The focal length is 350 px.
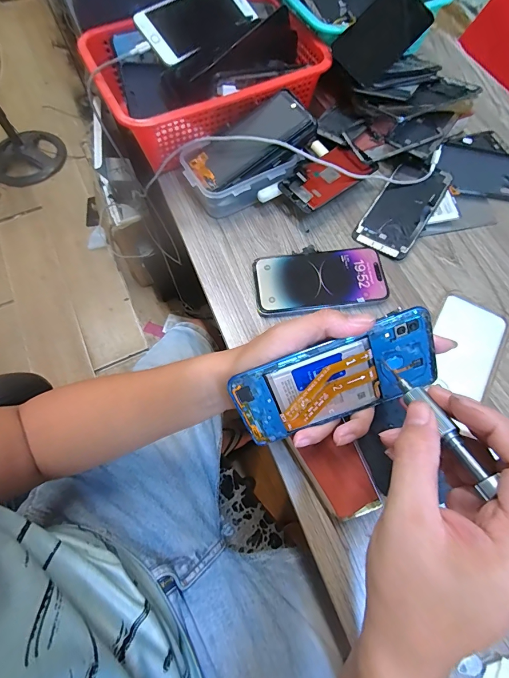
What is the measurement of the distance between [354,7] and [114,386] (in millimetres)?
601

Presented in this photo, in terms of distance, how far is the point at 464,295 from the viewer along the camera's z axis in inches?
16.51

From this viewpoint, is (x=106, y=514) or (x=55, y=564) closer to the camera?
(x=55, y=564)

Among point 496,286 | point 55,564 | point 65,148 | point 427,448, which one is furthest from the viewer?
point 65,148

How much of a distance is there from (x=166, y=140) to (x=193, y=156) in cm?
3.9

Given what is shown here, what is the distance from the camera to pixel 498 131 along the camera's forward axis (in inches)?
21.12

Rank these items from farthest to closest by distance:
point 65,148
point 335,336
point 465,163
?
point 65,148, point 465,163, point 335,336

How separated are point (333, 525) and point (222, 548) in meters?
0.213

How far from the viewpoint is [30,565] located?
0.272m

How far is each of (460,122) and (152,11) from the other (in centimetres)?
45.4

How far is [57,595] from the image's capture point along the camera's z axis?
0.876 ft

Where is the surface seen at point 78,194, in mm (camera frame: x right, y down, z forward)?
(-746, -615, 1473)

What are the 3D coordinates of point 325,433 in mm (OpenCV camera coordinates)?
(58, 78, 284)

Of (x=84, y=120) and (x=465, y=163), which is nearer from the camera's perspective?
(x=465, y=163)

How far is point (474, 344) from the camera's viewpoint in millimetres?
395

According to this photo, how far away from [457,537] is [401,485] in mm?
32

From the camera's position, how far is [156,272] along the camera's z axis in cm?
125.2

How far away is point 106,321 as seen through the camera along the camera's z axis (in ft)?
4.120

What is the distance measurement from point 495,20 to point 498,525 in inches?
53.69

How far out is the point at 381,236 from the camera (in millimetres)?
453

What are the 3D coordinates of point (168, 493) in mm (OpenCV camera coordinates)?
(-117, 211, 474)

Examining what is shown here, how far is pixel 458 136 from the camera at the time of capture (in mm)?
527

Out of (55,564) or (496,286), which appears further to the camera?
(496,286)
